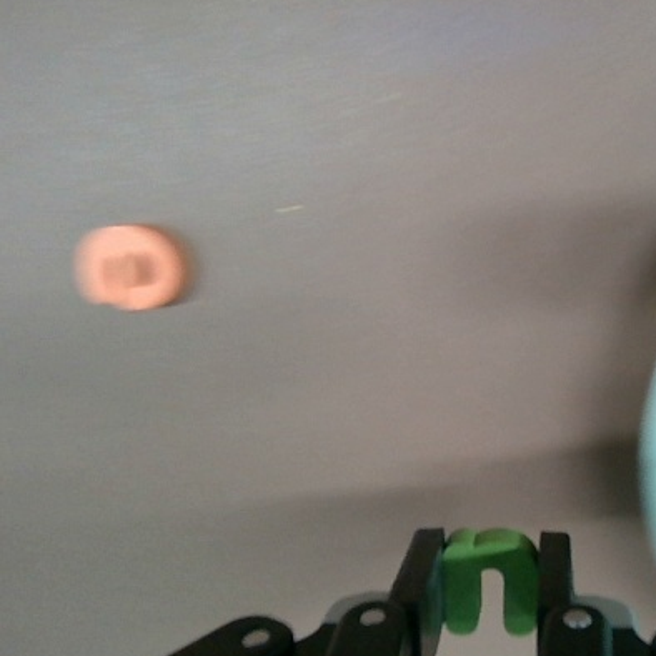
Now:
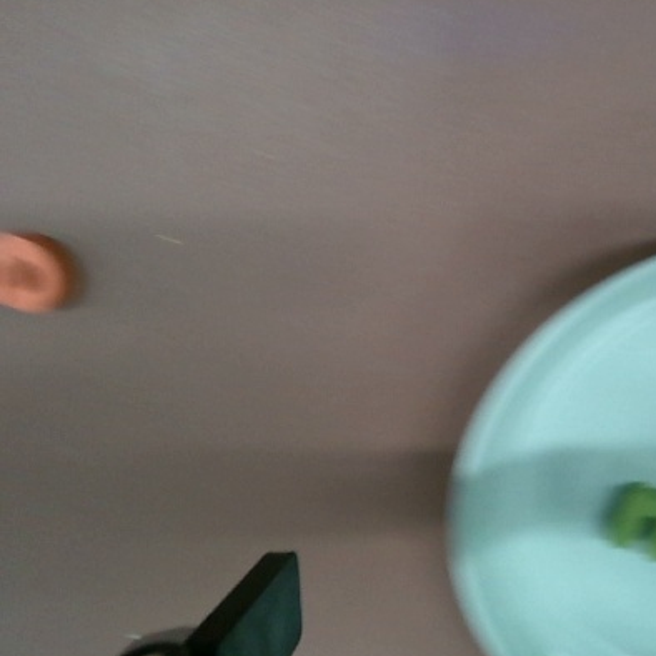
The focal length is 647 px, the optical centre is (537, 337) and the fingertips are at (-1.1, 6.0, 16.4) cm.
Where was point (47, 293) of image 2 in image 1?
[164, 284]
